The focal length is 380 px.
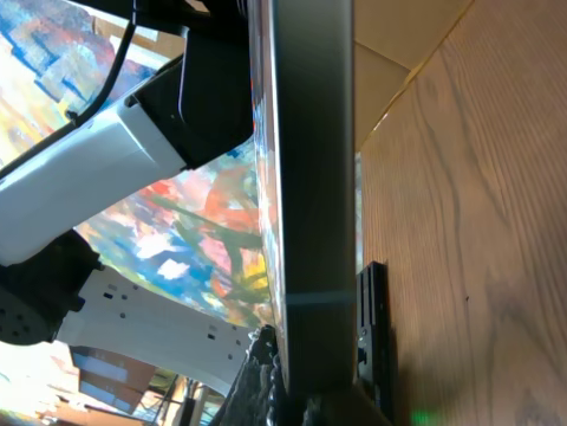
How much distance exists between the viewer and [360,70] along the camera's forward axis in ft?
2.355

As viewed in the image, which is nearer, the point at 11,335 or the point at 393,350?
the point at 11,335

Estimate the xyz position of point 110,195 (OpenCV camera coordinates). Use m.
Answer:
(-0.118, -0.012, 0.259)

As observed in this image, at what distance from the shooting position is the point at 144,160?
0.240 meters

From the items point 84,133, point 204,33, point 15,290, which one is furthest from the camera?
point 15,290

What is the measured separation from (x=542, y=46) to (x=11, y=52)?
942mm

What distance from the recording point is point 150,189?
41.33 inches

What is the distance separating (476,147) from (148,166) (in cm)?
39.0

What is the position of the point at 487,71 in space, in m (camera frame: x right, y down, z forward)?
(0.265, -0.184, 0.496)

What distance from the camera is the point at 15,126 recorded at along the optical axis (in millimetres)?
918

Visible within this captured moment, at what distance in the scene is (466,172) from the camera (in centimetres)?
46.4

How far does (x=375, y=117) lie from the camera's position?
0.782 meters

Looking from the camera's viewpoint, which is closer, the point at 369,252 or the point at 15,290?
the point at 15,290

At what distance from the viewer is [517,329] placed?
32.3 cm

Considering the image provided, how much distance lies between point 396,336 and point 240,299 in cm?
98.7

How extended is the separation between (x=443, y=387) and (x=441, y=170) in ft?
0.892

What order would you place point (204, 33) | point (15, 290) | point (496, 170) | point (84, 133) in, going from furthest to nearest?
point (496, 170) → point (15, 290) → point (84, 133) → point (204, 33)

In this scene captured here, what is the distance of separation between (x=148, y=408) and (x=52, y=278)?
89.39 inches

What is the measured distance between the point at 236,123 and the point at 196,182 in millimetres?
814

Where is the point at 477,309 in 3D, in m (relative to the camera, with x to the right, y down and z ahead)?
(0.189, 0.093, 0.371)

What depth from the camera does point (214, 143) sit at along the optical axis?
225 millimetres

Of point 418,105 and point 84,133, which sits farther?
point 418,105

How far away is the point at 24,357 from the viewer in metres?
2.303
